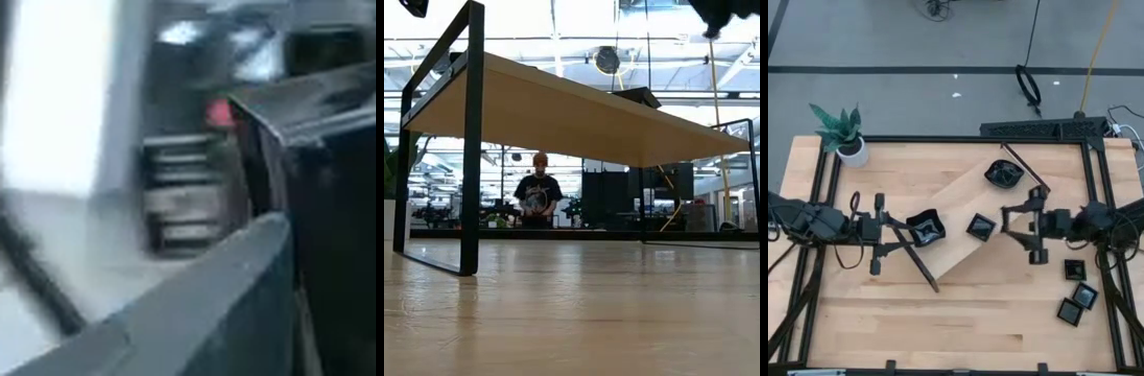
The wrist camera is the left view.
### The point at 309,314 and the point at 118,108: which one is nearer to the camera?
The point at 309,314

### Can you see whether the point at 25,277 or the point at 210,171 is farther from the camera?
The point at 25,277

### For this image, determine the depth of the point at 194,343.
74 mm

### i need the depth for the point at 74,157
4364 mm

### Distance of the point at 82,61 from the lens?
4323 mm

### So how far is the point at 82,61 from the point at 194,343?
4324 mm

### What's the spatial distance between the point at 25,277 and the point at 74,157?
3683 mm

